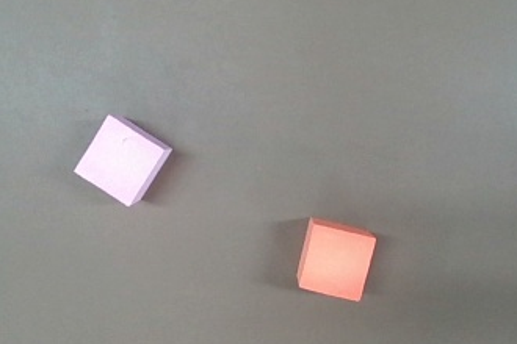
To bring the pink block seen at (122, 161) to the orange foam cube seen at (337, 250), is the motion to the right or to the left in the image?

Right.

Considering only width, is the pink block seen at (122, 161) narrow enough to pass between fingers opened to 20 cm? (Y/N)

Y.

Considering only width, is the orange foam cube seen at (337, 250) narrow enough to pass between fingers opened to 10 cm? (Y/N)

Y.

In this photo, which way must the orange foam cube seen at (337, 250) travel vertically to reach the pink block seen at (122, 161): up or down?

Up.

